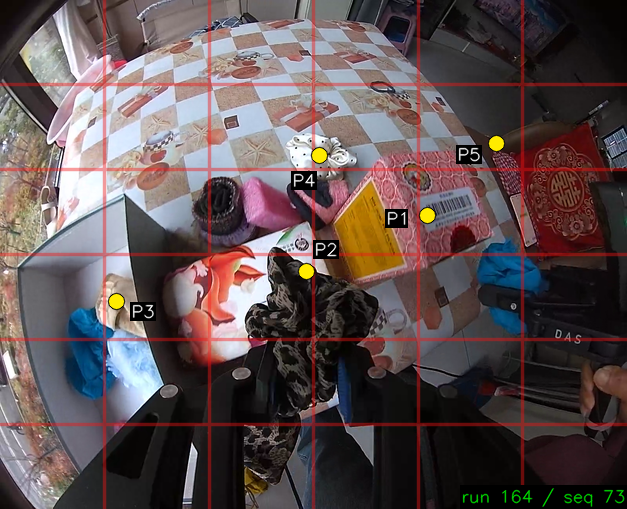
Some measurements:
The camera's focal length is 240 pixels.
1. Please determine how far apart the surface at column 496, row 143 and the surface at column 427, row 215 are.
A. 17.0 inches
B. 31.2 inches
B
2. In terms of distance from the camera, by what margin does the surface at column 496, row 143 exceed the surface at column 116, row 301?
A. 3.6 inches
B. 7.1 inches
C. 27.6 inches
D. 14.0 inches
D
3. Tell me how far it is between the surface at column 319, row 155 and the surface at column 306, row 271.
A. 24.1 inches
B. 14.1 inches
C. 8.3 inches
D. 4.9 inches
C
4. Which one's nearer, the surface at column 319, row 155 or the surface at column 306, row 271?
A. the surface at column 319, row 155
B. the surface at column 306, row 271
B
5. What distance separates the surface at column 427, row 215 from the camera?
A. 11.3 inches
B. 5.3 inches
B
